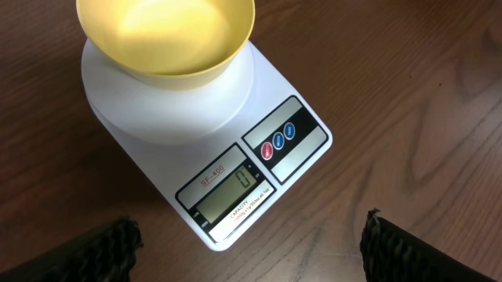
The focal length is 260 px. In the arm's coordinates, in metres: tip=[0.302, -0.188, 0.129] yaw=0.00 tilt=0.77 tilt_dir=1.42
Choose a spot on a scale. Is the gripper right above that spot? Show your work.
Scale: at (223, 140)
Where the gripper would land: (229, 225)
Offset right in the image ≈ -0.009 m
Offset up in the image ≈ 0.069 m
Image right, in the arm's axes = (cos(yaw), sin(yaw)) = (cos(0.00), sin(0.00)) = (1.000, 0.000)
Image up, in the arm's axes = (-sin(yaw), cos(yaw)) = (0.000, 1.000)
Move = offset right × image right + offset up × image up = -0.009 × (1.000, 0.000) + 0.069 × (0.000, 1.000) = (-0.009, 0.069) m
Target = tip + move = (0.302, -0.188) + (-0.009, 0.069) = (0.293, -0.119) m
Length of the move = √((-0.009)² + 0.069²) = 0.070 m
Lined up (within 0.02 m)? 0.070 ≥ 0.02, so no
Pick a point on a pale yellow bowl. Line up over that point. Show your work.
Pale yellow bowl: at (173, 40)
Where the gripper would land: (229, 225)
Offset right in the image ≈ -0.056 m
Offset up in the image ≈ 0.147 m
Image right, in the arm's axes = (cos(yaw), sin(yaw)) = (cos(0.00), sin(0.00)) = (1.000, 0.000)
Image up, in the arm's axes = (-sin(yaw), cos(yaw)) = (0.000, 1.000)
Move = offset right × image right + offset up × image up = -0.056 × (1.000, 0.000) + 0.147 × (0.000, 1.000) = (-0.056, 0.147) m
Target = tip + move = (0.302, -0.188) + (-0.056, 0.147) = (0.246, -0.041) m
Length of the move = √((-0.056)² + 0.147²) = 0.157 m
Already lined up (within 0.02 m)? 0.157 ≥ 0.02, so no
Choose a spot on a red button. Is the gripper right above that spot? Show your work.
Red button: at (267, 149)
Where the gripper would land: (229, 225)
Offset right in the image ≈ 0.030 m
Offset up in the image ≈ 0.065 m
Image right, in the arm's axes = (cos(yaw), sin(yaw)) = (cos(0.00), sin(0.00)) = (1.000, 0.000)
Image up, in the arm's axes = (-sin(yaw), cos(yaw)) = (0.000, 1.000)
Move = offset right × image right + offset up × image up = 0.030 × (1.000, 0.000) + 0.065 × (0.000, 1.000) = (0.030, 0.065) m
Target = tip + move = (0.302, -0.188) + (0.030, 0.065) = (0.332, -0.123) m
Length of the move = √(0.030² + 0.065²) = 0.072 m
Lined up (within 0.02 m)? 0.072 ≥ 0.02, so no
